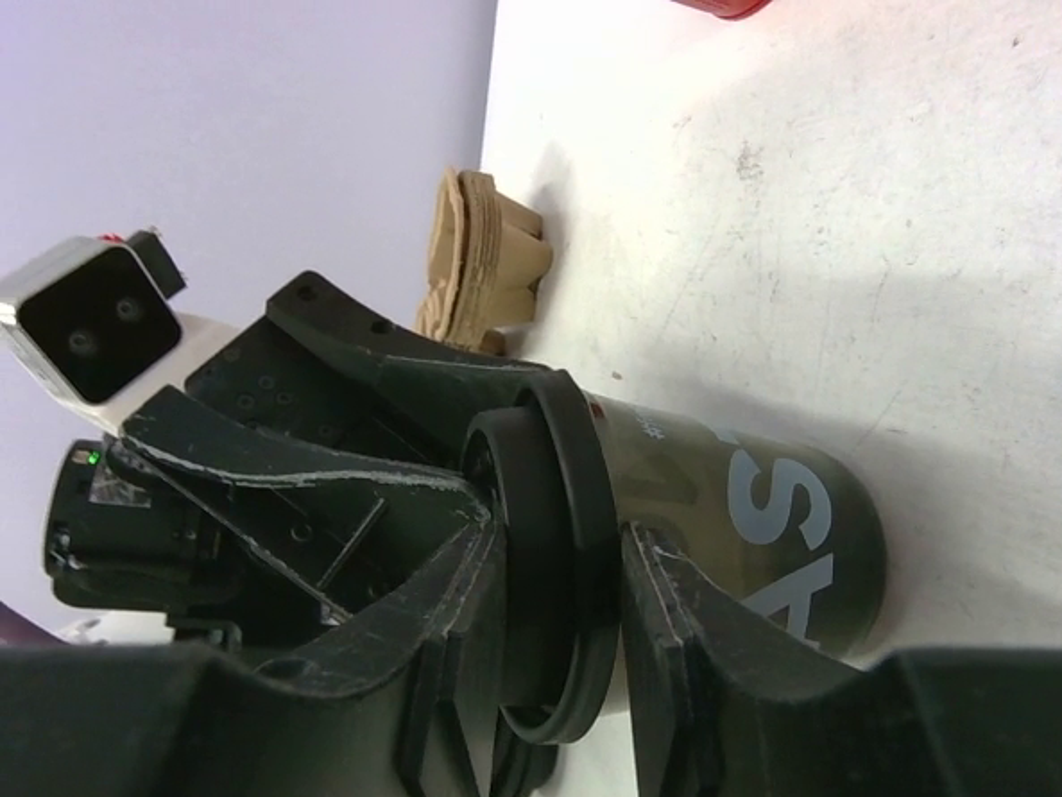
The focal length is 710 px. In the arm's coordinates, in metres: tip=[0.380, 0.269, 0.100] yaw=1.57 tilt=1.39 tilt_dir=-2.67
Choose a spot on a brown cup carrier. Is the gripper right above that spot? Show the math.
Brown cup carrier: pixel (491, 255)
Spot straight below the gripper: (718, 521)
Error right in the picture ~ -0.253 m
Error up in the picture ~ 0.180 m
Picture right, in the arm's axes = (cos(yaw), sin(yaw)) = (cos(1.57), sin(1.57)) = (0.001, 1.000)
Picture up, in the arm's axes = (-sin(yaw), cos(yaw)) = (-1.000, 0.001)
Move = error right * picture right + error up * picture up = -0.253 * (0.001, 1.000) + 0.180 * (-1.000, 0.001) = (-0.180, -0.253) m
Goal = tip + move = (0.380, 0.269) + (-0.180, -0.253) = (0.200, 0.016) m
Distance to move = sqrt((-0.180)**2 + (-0.253)**2) = 0.310 m
Lined up (within 0.02 m)? 0.310 >= 0.02, so no
